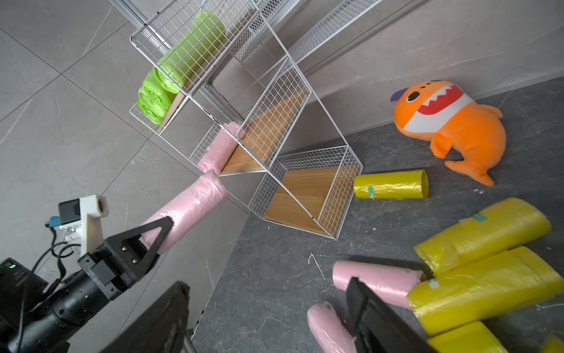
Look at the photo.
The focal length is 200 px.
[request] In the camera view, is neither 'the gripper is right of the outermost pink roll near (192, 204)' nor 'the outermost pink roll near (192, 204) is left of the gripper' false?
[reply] yes
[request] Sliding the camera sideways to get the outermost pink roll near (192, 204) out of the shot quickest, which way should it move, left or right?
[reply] right
